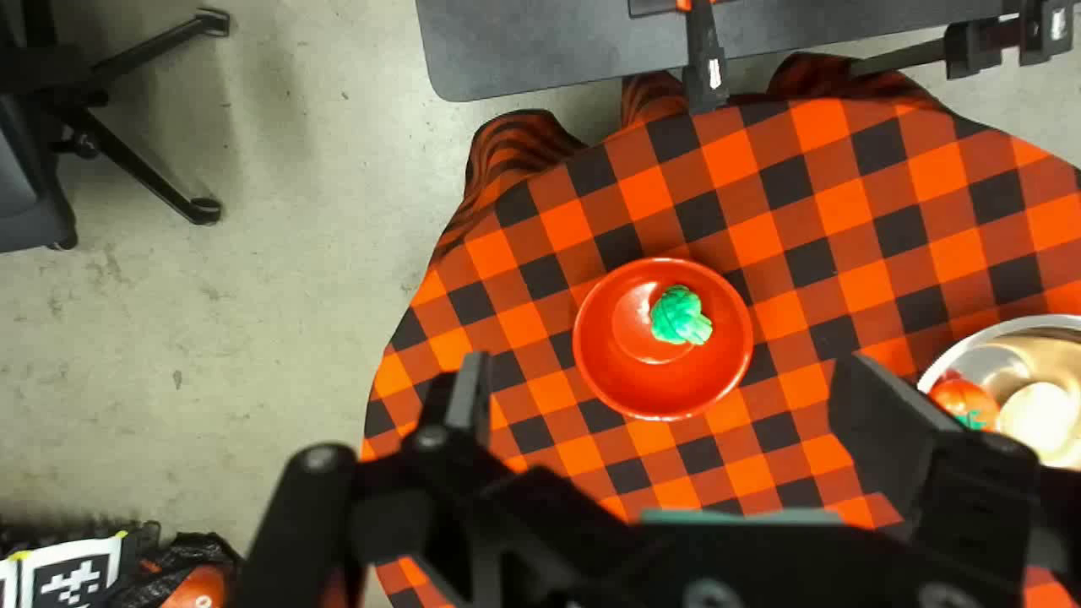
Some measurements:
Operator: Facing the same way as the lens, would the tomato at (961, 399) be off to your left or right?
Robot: Right
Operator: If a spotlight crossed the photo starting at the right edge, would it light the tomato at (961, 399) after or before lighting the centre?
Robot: Before
